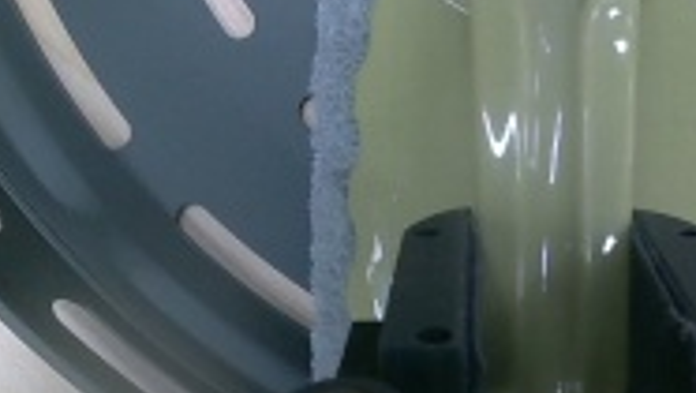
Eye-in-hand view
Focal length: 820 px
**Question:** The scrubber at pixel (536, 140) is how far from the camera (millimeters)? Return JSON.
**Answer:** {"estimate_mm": 94}

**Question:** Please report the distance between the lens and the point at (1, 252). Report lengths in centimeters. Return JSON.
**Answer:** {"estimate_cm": 19.0}

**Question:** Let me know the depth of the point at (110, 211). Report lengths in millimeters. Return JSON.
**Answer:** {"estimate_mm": 210}

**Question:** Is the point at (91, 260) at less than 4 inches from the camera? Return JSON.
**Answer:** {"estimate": false}

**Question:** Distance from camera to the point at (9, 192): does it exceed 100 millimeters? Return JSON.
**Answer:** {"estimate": true}

